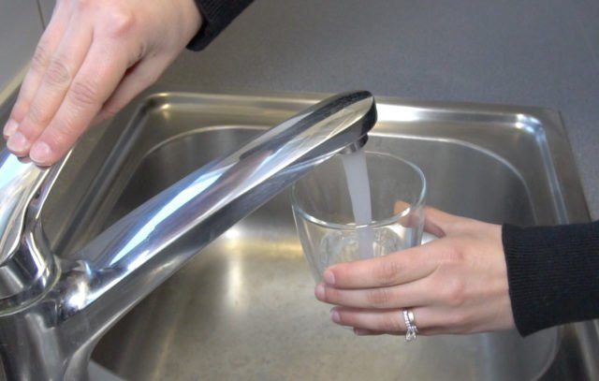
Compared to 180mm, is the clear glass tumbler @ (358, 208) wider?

Nope.

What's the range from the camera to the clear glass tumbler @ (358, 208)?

620mm.

